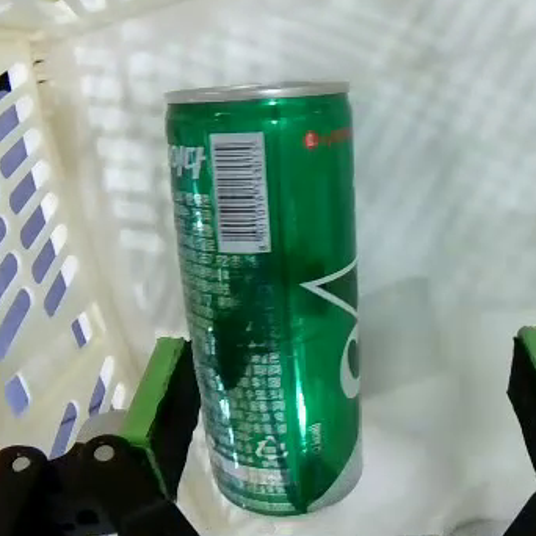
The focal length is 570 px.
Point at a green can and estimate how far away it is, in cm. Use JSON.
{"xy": [259, 155], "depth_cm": 12.6}
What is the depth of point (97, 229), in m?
0.19
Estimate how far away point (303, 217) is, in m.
0.13
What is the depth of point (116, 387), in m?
0.18
